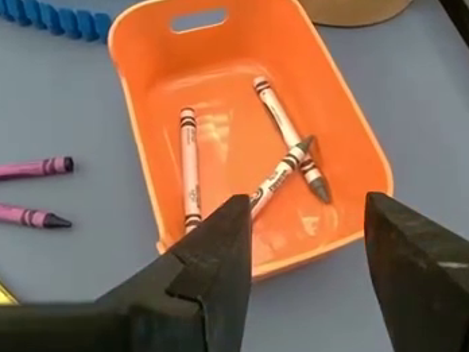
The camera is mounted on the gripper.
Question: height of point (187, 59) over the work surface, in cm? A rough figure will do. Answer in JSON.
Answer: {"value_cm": 2}

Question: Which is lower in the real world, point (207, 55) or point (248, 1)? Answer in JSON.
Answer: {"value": "point (207, 55)"}

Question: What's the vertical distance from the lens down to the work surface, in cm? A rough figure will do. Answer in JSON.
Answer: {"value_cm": 23}

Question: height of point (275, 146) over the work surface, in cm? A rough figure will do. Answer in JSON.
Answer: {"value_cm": 0}

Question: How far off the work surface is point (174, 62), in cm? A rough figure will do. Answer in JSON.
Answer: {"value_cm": 2}

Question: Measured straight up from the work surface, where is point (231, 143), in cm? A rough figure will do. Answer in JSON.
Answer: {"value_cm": 0}

